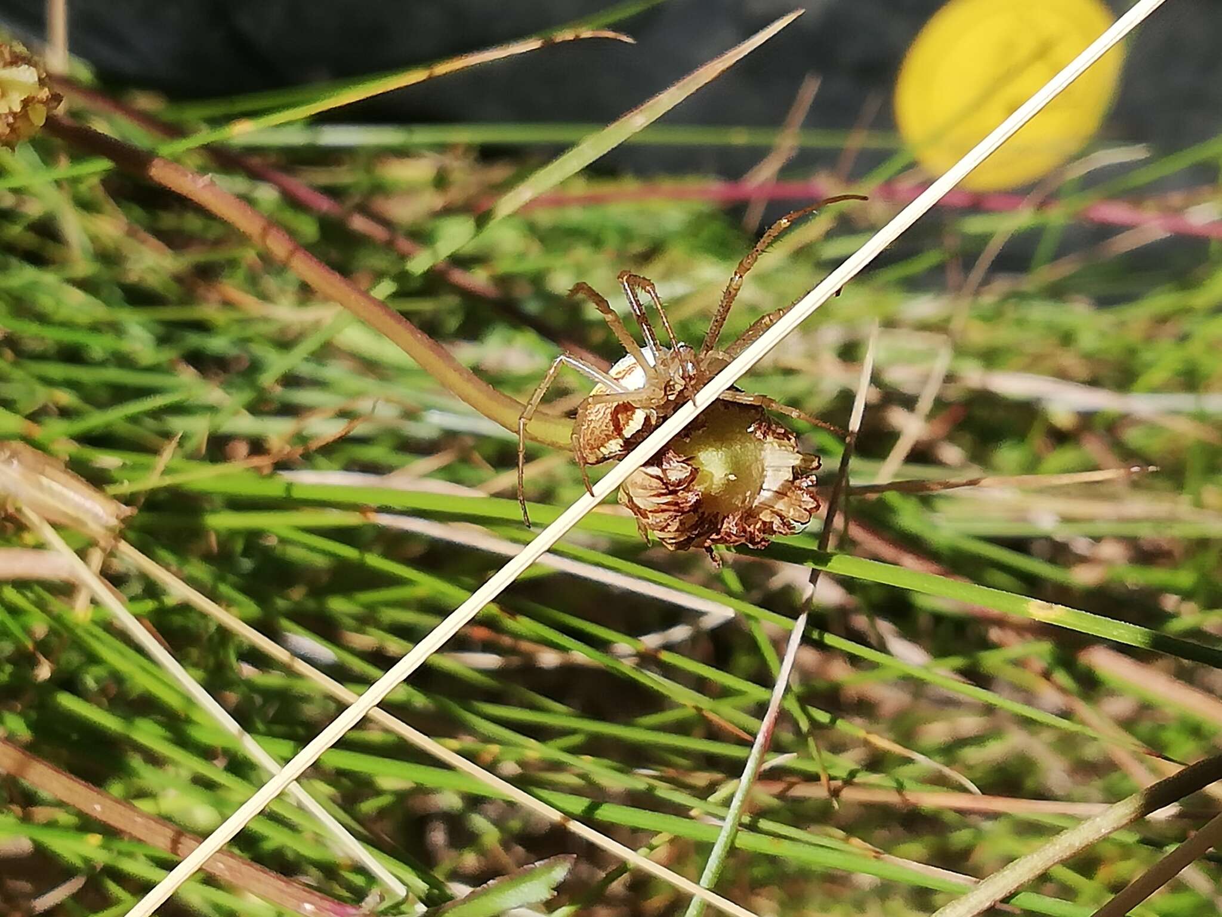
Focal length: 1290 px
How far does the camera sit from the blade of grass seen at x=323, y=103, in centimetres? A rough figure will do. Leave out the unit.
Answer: 9
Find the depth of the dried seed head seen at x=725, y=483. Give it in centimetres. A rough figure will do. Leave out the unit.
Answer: 7
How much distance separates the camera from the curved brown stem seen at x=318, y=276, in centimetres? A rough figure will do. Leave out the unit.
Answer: 8
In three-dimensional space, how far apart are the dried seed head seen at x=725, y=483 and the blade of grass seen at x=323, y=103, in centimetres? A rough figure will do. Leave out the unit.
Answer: 4
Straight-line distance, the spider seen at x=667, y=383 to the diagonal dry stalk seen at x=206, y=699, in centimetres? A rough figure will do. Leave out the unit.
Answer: 4
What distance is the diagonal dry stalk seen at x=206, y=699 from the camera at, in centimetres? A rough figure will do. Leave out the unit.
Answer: 9
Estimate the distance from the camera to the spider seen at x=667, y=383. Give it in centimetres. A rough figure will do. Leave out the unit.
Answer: 7
